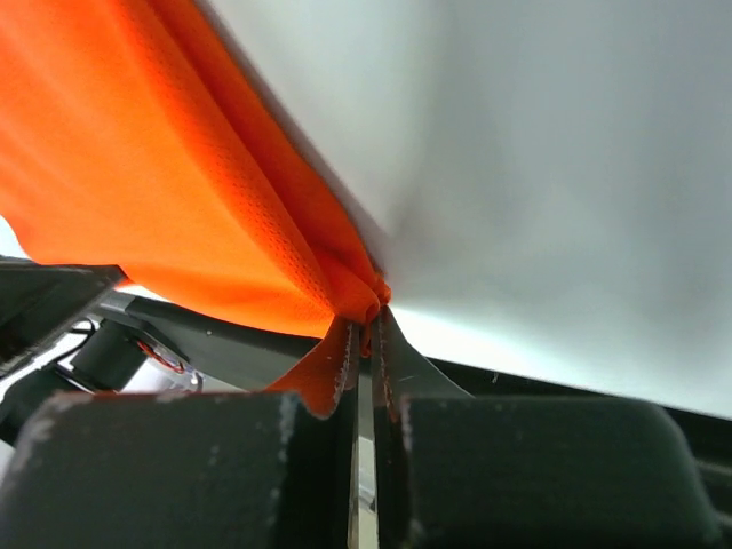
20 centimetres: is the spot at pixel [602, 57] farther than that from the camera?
No

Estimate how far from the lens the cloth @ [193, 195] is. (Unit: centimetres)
The depth is 15.5 centimetres.

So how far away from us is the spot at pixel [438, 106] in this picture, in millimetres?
99 millimetres.

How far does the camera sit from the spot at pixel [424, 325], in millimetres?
Estimated at 183 millimetres.

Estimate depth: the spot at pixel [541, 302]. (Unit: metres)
I'd estimate 0.135 metres.

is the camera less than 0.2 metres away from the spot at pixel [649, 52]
Yes

